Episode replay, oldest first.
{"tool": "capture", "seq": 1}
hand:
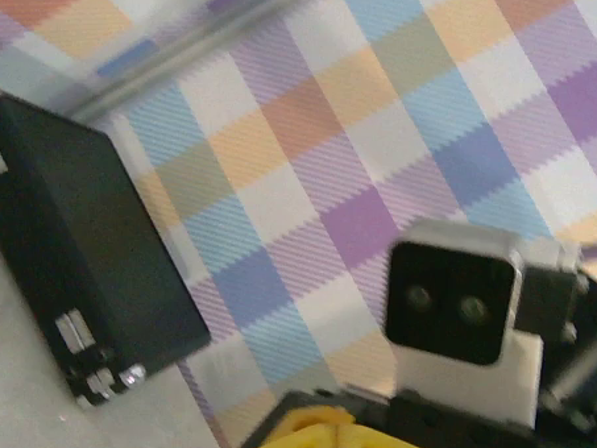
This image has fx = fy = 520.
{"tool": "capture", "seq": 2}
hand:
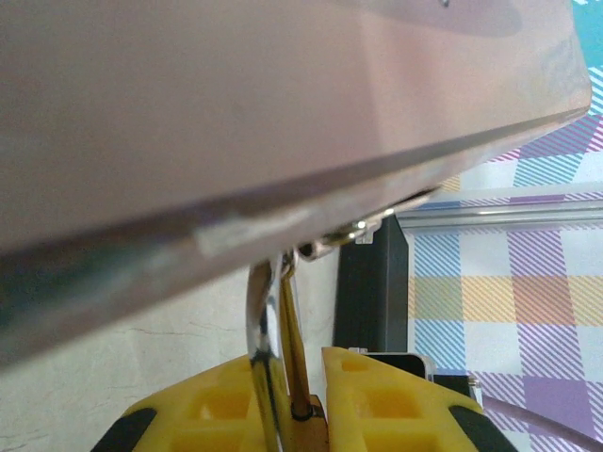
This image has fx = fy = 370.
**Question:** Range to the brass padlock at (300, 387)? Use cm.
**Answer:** roughly 6.7 centimetres

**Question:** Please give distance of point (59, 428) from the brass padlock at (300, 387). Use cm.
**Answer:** roughly 13.7 centimetres

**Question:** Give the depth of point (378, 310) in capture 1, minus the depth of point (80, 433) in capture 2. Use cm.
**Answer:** 54.4 centimetres

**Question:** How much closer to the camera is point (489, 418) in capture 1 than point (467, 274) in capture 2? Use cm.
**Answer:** 55.7 centimetres

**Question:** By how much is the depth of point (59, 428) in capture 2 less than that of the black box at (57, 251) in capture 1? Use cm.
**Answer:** 30.7 centimetres

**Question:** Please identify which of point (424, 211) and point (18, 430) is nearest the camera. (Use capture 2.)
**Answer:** point (18, 430)

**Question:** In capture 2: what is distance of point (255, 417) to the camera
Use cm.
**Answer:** roughly 6.0 centimetres

